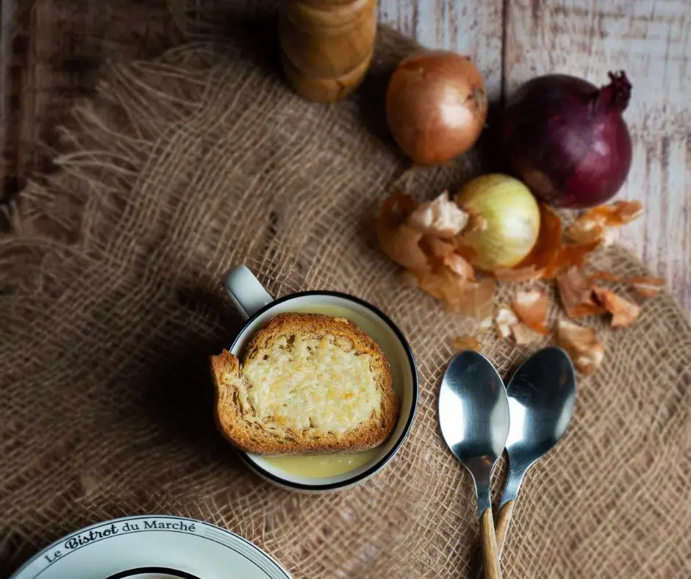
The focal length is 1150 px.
Looking at the red onion at (569, 138), how wide is it, in meters? Reply in plain English.

The real-world width of the red onion at (569, 138) is close to 0.08 m.

Looking at the yellow onion at (436, 106), how wide is it, in meters? Reply in plain English.

The real-world width of the yellow onion at (436, 106) is close to 0.06 m.

Looking at the toasted bread slice, how wide is it, in meters? Reply in plain English.

The real-world width of the toasted bread slice is close to 0.09 m.

Looking at the metal spoon at (534, 419), how wide is it, in meters? Reply in plain English.

The real-world width of the metal spoon at (534, 419) is close to 0.03 m.

please estimate depth for the toasted bread slice
Measure in meters. Reply in plain English.

Looking through the camera, the toasted bread slice is about 0.60 m away.

From where this photo was taken, how far away is the metal spoon at (534, 419), in meters? Reply in plain English.

The distance from the camera to the metal spoon at (534, 419) comes out to 0.66 m.

What's the distance from my viewpoint to the red onion at (569, 138), in meters? Reply in plain English.

The scene depth at the red onion at (569, 138) is 0.64 m.

